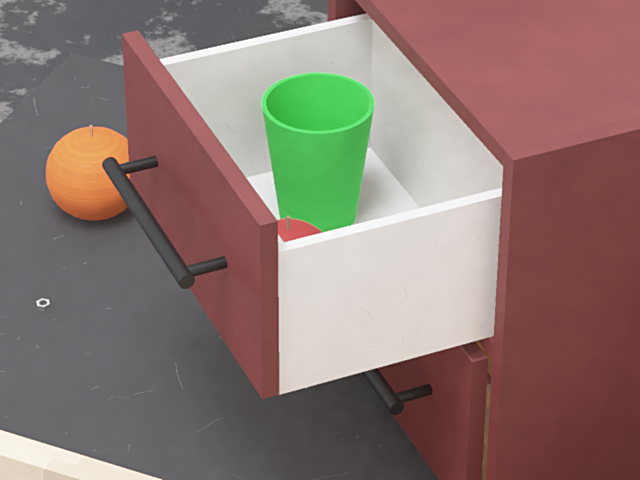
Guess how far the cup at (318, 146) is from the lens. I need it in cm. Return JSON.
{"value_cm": 164}

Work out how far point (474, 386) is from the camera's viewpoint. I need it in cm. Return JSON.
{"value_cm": 162}

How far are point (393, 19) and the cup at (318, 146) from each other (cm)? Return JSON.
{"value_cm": 10}

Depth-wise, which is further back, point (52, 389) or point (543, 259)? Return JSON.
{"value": "point (52, 389)"}

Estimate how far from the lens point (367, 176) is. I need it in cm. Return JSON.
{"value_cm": 175}

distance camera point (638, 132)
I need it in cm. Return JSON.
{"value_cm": 153}

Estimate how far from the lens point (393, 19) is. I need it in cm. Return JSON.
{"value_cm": 164}

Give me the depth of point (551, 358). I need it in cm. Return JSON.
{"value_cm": 161}

